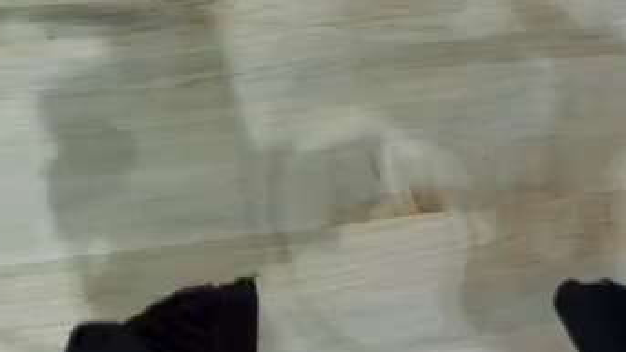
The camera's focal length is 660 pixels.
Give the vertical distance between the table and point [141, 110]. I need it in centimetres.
0
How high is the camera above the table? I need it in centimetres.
39
